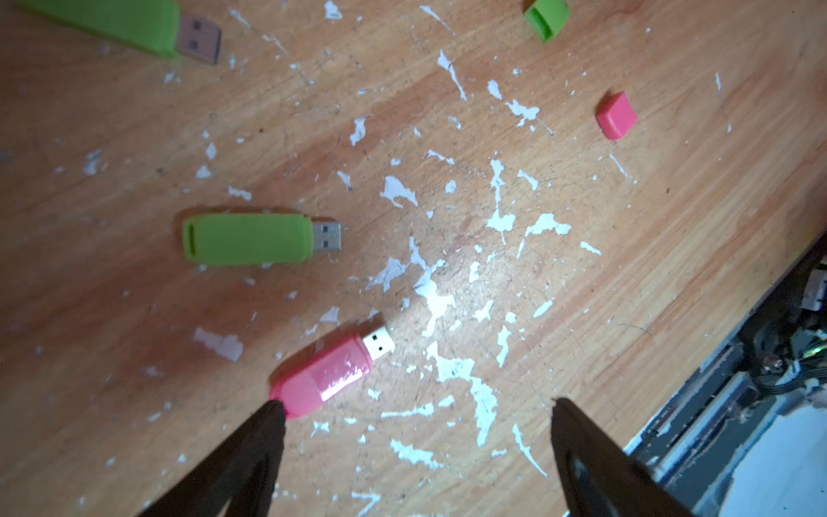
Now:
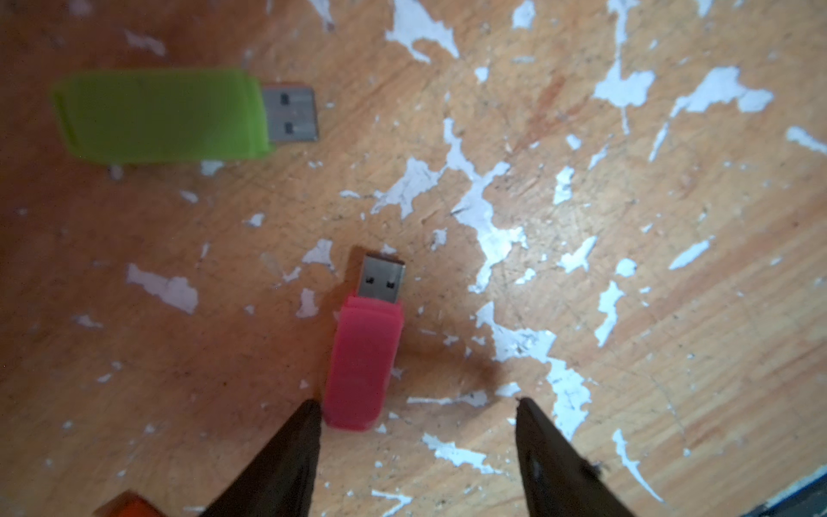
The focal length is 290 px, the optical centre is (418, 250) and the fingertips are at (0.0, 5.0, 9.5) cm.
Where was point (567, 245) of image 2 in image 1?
[478, 305]
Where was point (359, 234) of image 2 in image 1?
[357, 302]
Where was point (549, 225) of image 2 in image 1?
[467, 294]
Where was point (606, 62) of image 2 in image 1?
[492, 209]
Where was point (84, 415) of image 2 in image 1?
[128, 451]
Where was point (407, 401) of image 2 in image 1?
[381, 415]
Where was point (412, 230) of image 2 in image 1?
[389, 299]
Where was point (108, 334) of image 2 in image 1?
[167, 381]
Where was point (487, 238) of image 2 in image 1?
[433, 302]
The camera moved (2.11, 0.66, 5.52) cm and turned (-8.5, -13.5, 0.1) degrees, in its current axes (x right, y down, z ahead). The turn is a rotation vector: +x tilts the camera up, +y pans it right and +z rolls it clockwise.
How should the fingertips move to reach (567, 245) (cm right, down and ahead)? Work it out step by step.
Same point in image 1: (478, 305)
Lens distortion: small, but non-square pixels can throw off triangulation
Estimated depth ≈ 9.1 cm
Right of the camera = (x − centre x) × depth ÷ focal length = (567 − 418) × 9.1 ÷ 290 = 4.7 cm
Down from the camera = (y − centre y) × depth ÷ focal length = (245 − 250) × 9.1 ÷ 290 = -0.2 cm
From the fingertips = (right, down, depth) − fingertips = (4.7, -0.2, 9.1) − (0.0, 5.0, 9.5) = (4.7, -5.2, -0.4) cm
Between the fingers? no
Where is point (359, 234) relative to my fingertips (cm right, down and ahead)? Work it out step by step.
Same point in image 1: (357, 302)
Lens distortion: small
Corrected for the turn = (357, 302) rotated by (8.5, 13.5, -0.1) degrees = (427, 258)
Parallax in x = 427 − 359 = 68 px
Pixels from centre = 427 − 418 = 9 px
Depth = (focal length × move right − pixels from centre × move ahead) ÷ parallax = (290 × 2.11 − 9 × 5.52) ÷ 68 = (611.9 − 49.68) ÷ 68 = 562.22 ÷ 68 = 8.3 cm
Right of the camera = (x − centre x) × depth ÷ focal length = (359 − 418) × 8.3 ÷ 290 = -1.7 cm
Down from the camera = (y − centre y) × depth ÷ focal length = (234 − 250) × 8.3 ÷ 290 = -0.5 cm
From the fingertips = (right, down, depth) − fingertips = (-1.7, -0.5, 8.3) − (0.0, 5.0, 9.5) = (-1.7, -5.5, -1.2) cm
Between the fingers? no
